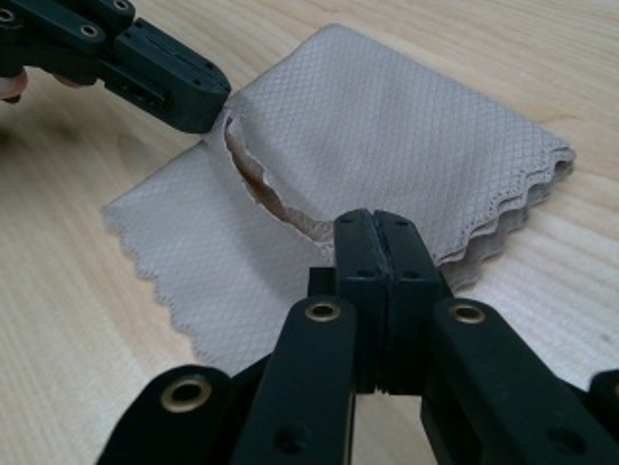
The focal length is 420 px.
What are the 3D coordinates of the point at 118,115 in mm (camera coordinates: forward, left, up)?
(218, 96, 59)

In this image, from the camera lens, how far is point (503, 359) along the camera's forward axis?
5.9 cm

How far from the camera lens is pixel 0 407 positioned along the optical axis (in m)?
0.146

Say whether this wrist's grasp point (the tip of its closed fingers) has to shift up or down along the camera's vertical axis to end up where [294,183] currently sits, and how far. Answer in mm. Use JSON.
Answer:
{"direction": "up", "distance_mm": 24}

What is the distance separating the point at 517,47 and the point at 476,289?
0.124 metres

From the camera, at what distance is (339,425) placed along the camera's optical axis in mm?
49

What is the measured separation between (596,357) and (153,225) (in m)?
0.158

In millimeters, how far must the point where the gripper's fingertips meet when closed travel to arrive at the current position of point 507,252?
51

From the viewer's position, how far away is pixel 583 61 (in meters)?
0.169

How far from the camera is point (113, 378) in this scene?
142 millimetres

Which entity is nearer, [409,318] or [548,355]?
[409,318]

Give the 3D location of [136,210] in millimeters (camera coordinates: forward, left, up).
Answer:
(177, 71, 9)

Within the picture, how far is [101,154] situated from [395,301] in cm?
18.0

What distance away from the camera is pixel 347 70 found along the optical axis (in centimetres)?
17.8

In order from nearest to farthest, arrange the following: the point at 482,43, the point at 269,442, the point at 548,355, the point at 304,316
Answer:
the point at 269,442, the point at 304,316, the point at 548,355, the point at 482,43

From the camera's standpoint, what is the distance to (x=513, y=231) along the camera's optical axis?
13.4 cm

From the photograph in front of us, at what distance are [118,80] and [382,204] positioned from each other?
0.335ft

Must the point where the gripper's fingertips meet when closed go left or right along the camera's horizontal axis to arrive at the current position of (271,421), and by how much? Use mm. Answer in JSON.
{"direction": "left", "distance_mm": 20}

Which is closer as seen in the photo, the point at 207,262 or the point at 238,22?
the point at 207,262

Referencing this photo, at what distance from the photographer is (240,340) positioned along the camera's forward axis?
12.7 cm

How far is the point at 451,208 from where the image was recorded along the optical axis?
0.121 metres

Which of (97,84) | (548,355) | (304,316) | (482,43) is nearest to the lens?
(304,316)

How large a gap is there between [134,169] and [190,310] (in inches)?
3.19

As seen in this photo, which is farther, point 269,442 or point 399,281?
point 399,281

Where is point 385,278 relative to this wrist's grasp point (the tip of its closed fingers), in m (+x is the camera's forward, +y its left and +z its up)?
(-0.035, 0.002, -0.002)

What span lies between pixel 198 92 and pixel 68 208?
0.280ft

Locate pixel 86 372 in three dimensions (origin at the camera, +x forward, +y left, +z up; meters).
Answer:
(0.145, 0.075, -0.047)
